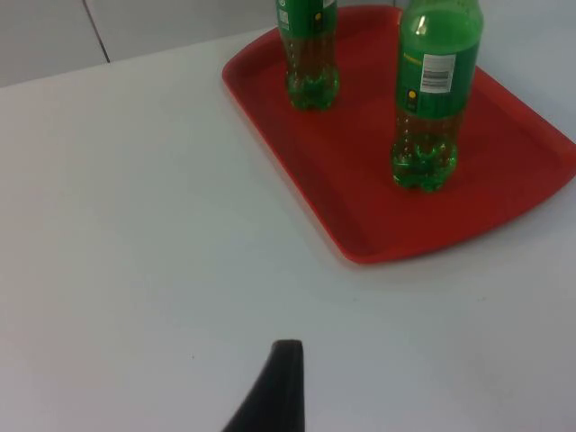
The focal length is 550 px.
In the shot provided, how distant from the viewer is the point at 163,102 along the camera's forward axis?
0.668 m

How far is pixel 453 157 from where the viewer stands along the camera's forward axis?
51.9cm

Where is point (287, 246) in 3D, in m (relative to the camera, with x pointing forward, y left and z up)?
(0.509, 0.004, -0.019)

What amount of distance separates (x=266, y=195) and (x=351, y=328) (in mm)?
170

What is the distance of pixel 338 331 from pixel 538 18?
518mm

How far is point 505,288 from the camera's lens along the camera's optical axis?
0.461m

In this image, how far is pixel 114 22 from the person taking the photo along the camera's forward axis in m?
0.690

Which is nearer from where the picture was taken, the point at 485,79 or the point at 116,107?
the point at 485,79

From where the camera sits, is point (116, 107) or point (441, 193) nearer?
point (441, 193)

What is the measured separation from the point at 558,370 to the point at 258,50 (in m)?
0.481

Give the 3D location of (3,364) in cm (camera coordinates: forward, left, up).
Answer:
(45.5, 23.6, -11.4)

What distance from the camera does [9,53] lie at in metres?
0.683

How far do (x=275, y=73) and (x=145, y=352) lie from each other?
0.382 metres

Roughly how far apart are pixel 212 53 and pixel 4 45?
0.250m

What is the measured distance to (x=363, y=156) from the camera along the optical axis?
0.572m

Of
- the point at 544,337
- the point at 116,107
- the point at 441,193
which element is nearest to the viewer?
the point at 544,337

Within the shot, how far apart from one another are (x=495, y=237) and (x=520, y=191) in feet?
0.200

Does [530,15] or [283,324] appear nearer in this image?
[283,324]

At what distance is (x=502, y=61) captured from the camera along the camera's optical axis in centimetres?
66.0

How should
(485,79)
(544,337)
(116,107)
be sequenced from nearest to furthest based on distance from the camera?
(544,337)
(485,79)
(116,107)

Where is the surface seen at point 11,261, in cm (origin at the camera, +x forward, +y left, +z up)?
(52.6, 26.5, -3.4)

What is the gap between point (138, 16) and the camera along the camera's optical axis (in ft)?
2.272

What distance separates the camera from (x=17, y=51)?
684 millimetres
